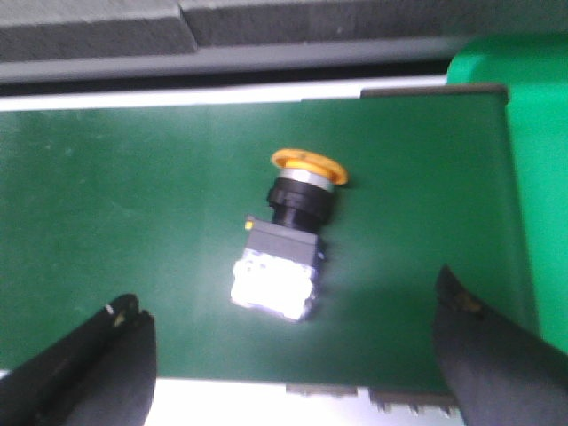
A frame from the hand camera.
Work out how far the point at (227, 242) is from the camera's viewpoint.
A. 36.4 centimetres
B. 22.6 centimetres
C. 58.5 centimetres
B.
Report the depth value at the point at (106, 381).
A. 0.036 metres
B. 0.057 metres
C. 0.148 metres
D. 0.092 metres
D.
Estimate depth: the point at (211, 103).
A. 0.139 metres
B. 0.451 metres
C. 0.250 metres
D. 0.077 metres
C.
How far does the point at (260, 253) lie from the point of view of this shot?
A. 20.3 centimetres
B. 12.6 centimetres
A.
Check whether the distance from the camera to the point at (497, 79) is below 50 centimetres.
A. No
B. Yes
B.
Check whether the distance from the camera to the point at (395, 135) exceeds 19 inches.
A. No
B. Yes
A.
